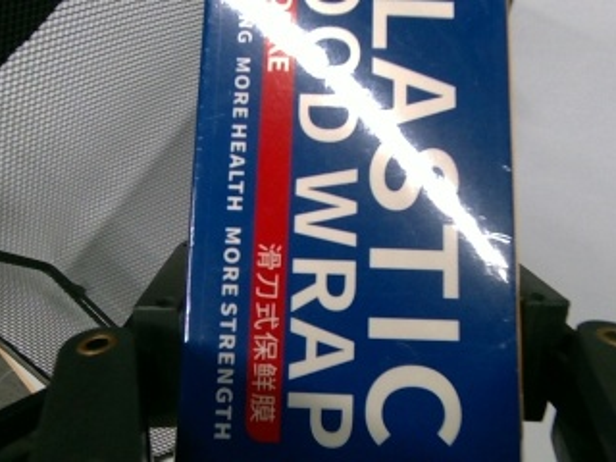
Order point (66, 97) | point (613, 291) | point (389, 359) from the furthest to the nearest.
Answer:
1. point (66, 97)
2. point (613, 291)
3. point (389, 359)

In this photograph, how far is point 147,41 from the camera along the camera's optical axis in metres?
0.344

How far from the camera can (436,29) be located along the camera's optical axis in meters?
0.064

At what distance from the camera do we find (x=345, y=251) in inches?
2.41

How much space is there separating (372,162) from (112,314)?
0.890ft

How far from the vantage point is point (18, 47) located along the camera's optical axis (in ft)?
1.215

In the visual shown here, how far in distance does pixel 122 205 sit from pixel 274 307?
28.0 centimetres

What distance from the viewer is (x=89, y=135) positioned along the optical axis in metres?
0.330

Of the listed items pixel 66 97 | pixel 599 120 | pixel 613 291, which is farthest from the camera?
pixel 66 97

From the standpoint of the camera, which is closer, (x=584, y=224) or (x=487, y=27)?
(x=487, y=27)

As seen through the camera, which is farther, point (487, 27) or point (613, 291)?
point (613, 291)

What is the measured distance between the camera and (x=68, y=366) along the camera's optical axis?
0.202 feet

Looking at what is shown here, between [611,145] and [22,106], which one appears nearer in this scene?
[611,145]

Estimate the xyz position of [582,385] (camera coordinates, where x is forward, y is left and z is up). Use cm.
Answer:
(6.3, -4.1, -2.3)

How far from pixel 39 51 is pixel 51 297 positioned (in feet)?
0.744

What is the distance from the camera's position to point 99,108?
0.335 meters

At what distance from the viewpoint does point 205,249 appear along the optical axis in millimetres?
62

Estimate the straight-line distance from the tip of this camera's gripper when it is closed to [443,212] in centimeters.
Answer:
5.3

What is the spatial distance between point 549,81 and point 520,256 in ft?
0.379

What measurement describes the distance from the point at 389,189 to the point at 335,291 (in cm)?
1.7

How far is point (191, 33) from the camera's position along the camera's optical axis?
1.108ft

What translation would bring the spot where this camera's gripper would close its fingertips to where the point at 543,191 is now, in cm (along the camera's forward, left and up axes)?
(13.7, -13.3, 3.0)

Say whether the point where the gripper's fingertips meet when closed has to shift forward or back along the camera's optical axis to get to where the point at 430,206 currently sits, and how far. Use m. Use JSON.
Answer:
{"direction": "back", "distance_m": 0.051}

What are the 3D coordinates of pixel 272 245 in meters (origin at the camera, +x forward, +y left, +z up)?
(0.062, 0.005, -0.002)

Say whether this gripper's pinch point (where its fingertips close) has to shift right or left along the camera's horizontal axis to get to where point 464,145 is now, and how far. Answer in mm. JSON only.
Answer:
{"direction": "right", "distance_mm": 18}

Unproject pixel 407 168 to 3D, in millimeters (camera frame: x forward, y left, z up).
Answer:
(62, -15, 9)

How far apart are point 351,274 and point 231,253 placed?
0.058 ft
